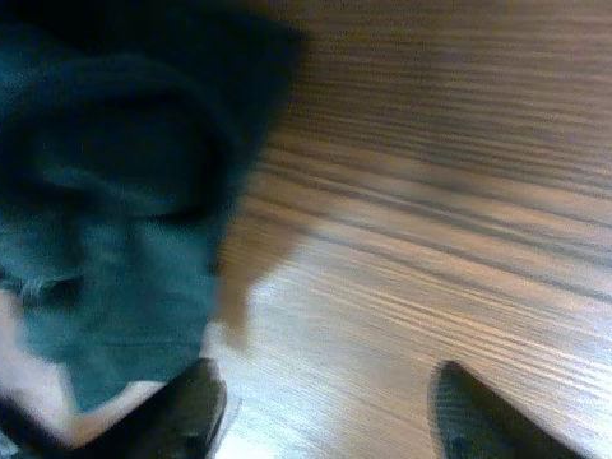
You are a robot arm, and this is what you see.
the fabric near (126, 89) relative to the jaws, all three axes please left: 5.5 cm, up: 5.9 cm and forward: 4.8 cm
